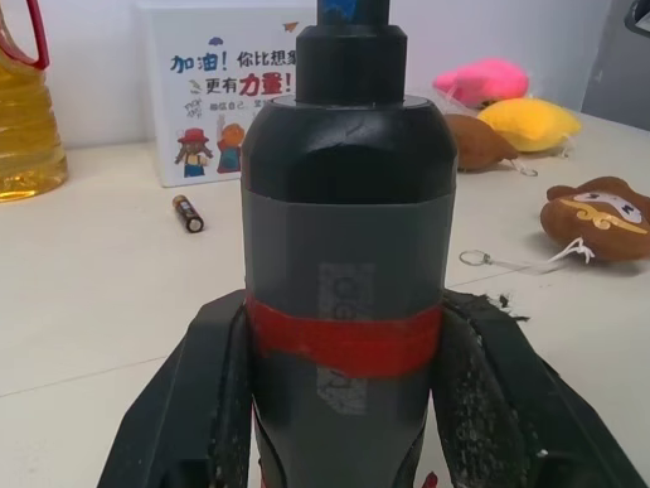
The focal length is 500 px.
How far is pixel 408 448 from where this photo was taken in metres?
0.09

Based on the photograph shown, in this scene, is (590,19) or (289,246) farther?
(590,19)

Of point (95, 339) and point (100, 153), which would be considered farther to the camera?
point (100, 153)

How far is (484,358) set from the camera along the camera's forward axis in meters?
0.07

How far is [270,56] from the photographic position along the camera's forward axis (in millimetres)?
435

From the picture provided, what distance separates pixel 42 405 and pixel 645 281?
1.193 ft

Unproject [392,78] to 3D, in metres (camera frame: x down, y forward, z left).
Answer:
(-0.024, 0.074, -0.010)

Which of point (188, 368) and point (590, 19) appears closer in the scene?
point (188, 368)

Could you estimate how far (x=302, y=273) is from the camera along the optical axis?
0.07m

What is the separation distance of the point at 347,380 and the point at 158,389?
0.03 m

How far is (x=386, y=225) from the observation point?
70 mm

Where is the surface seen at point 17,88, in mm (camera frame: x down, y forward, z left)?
(-127, 392, 251)

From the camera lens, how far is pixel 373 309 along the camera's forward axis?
0.240ft

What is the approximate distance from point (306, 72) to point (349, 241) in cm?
2.6

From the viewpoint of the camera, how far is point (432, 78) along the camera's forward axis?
704 mm

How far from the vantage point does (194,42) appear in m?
0.40

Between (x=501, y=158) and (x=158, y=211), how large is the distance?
344 mm
